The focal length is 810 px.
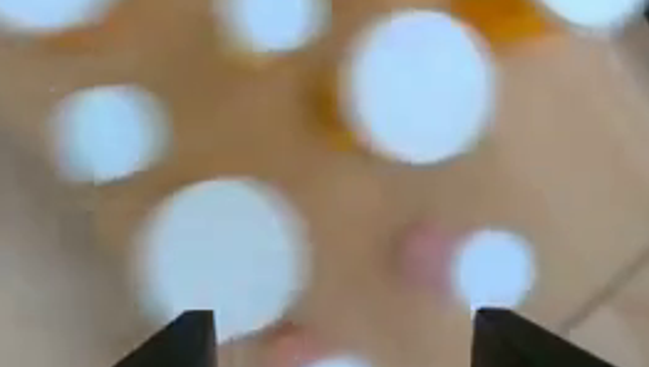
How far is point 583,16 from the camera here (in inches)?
9.50

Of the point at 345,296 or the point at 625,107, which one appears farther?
the point at 625,107

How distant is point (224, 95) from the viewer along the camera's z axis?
283 mm

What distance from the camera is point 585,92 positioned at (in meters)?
0.319

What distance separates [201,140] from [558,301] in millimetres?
153

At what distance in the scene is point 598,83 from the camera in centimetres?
32.0

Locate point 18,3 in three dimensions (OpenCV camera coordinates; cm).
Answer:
(-7.9, -4.6, 20.4)

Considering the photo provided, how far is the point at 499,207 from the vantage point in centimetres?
31.0

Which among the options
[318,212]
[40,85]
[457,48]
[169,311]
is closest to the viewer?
[169,311]

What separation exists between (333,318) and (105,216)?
90 mm

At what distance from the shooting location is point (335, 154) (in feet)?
0.963

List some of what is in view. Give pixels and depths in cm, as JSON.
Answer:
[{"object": "caps", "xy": [221, 251], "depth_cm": 21.5}]

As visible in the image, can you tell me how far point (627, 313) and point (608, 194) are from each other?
3.19 inches

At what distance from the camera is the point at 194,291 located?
0.214m

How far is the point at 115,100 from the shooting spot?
0.709 ft

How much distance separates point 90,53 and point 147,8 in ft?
0.082

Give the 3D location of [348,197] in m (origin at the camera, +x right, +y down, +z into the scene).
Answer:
(0.008, 0.005, 0.295)

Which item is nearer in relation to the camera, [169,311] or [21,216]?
[169,311]
